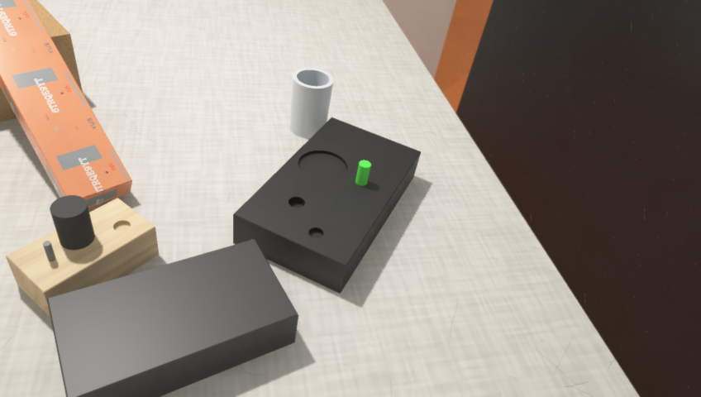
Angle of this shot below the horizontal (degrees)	41
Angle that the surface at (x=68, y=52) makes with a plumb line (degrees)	0
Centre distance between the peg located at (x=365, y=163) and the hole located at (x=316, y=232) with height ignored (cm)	7.0
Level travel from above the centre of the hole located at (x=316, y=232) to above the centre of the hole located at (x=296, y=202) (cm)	3.3
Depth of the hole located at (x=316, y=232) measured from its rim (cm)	0.4
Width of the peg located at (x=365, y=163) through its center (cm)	0.9
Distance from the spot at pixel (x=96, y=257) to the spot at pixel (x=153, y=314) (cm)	6.0
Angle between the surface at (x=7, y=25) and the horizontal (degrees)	26
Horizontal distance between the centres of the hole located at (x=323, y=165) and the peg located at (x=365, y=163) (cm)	3.5
